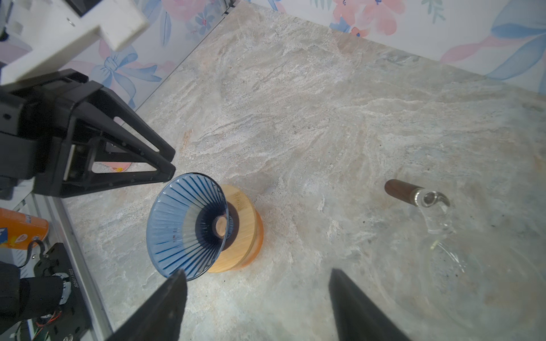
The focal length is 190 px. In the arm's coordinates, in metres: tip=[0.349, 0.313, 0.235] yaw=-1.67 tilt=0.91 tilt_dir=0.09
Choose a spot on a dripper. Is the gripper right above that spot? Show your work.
Dripper: at (186, 227)
Spot straight below the gripper: (291, 267)
Gap right in the picture ≈ -0.111 m
Gap up in the picture ≈ 0.043 m
Picture right, in the arm's axes = (cos(yaw), sin(yaw)) = (cos(-1.67), sin(-1.67)) = (-0.099, -0.995)
Picture up, in the arm's axes = (-sin(yaw), cos(yaw)) = (0.995, -0.099)
Move = gap right × picture right + gap up × picture up = -0.111 × (-0.099, -0.995) + 0.043 × (0.995, -0.099) = (0.054, 0.106) m
Target = tip + move = (0.349, 0.313) + (0.054, 0.106) = (0.403, 0.419) m
Length of the move = √(0.054² + 0.106²) = 0.119 m
Lined up (within 0.02 m)? 0.119 ≥ 0.02, so no
